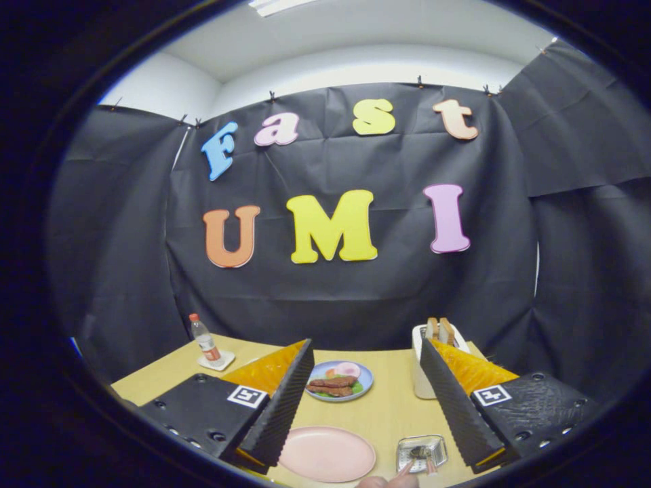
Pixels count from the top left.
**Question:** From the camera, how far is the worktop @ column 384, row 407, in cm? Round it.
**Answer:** Approximately 37 centimeters.

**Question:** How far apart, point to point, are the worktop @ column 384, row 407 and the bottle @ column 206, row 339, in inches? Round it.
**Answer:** They're about 22 inches apart.

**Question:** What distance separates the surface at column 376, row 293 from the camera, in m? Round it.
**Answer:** 0.76 meters or so.

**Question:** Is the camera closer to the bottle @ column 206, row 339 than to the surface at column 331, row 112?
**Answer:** yes

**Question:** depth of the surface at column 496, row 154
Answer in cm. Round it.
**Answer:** That's 62 centimeters.

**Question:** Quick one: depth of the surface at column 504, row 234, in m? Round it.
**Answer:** 0.62 meters from the camera.

